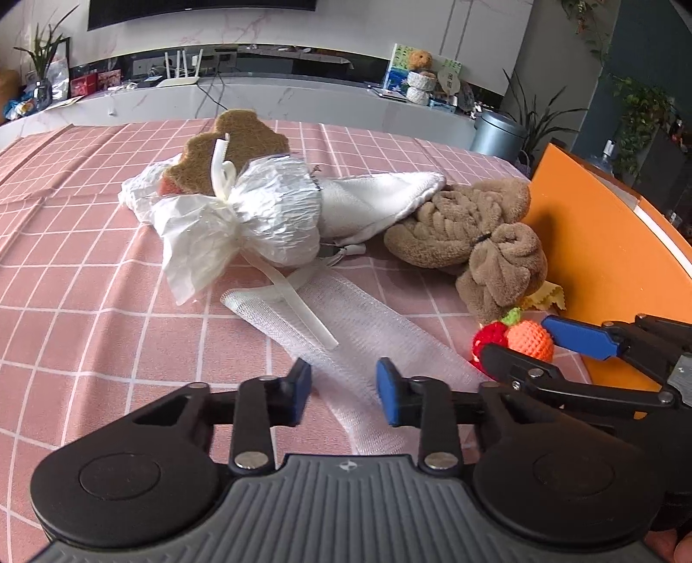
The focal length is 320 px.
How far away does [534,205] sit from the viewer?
278 millimetres

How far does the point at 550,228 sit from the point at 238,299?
27.1 centimetres

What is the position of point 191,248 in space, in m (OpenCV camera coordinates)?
(-0.083, -0.021, 0.156)

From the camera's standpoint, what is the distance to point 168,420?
7.3 centimetres

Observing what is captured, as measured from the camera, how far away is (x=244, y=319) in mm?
180

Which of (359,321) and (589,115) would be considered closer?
(359,321)

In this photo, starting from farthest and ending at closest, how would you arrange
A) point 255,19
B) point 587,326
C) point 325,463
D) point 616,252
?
point 255,19
point 616,252
point 587,326
point 325,463

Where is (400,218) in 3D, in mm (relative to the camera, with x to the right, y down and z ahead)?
(38, -51, 230)

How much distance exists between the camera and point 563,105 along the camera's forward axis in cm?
152.1

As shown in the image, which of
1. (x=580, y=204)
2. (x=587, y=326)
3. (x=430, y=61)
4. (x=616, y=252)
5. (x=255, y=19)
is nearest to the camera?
(x=587, y=326)

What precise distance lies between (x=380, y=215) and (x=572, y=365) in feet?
0.627

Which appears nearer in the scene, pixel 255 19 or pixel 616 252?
pixel 616 252

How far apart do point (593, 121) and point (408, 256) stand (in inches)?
98.49

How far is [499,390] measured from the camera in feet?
0.285

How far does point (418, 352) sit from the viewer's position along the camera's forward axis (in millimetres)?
162

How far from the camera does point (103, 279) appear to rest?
17.7 cm

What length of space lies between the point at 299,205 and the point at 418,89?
1531mm

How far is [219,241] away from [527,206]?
221mm

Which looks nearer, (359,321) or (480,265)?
(359,321)

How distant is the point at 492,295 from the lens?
18.9cm

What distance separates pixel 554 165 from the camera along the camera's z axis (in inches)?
9.66

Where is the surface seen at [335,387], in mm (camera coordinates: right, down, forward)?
(-6, 48, 152)

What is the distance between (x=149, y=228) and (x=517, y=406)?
26.1 centimetres
